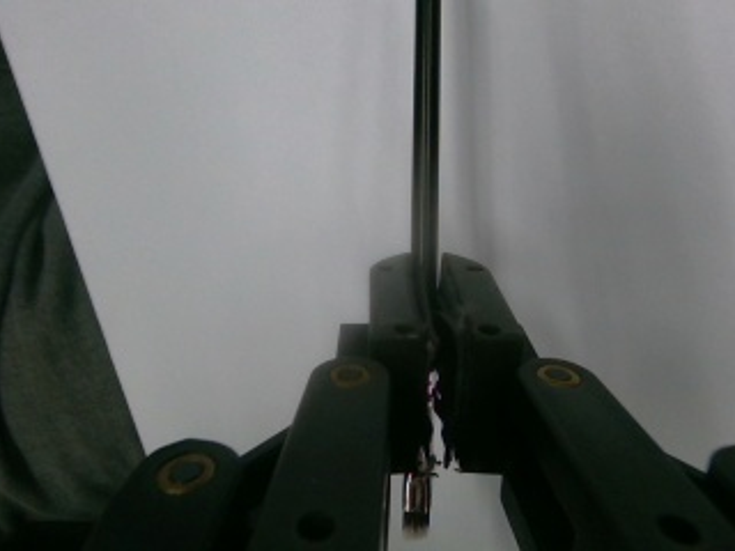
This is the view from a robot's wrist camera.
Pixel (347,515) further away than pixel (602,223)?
No.

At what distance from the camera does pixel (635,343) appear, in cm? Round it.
14

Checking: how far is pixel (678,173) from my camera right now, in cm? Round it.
14

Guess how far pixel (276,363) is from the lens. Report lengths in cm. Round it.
15

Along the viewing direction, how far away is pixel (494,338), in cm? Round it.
8

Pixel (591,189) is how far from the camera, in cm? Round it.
14

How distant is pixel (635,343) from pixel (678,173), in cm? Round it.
5

